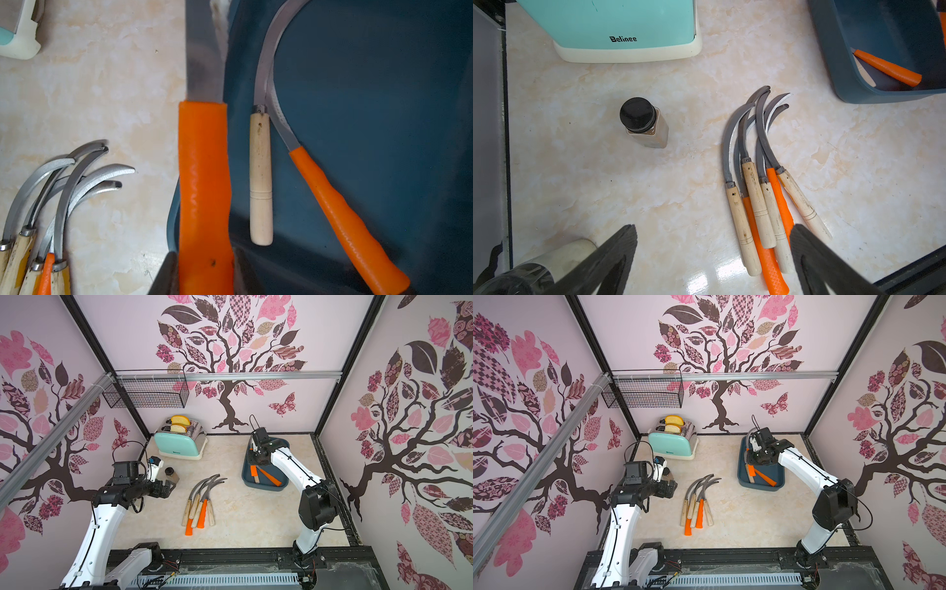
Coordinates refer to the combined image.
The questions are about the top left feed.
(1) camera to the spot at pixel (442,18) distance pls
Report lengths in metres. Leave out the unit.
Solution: 0.237
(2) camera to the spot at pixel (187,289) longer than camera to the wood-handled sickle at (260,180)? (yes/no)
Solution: no
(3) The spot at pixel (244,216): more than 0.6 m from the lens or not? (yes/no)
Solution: no
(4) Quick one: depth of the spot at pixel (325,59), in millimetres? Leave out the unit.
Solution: 245
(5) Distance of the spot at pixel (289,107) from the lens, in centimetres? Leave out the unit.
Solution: 24.7
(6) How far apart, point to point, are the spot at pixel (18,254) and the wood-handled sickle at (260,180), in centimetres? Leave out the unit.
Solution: 33.8
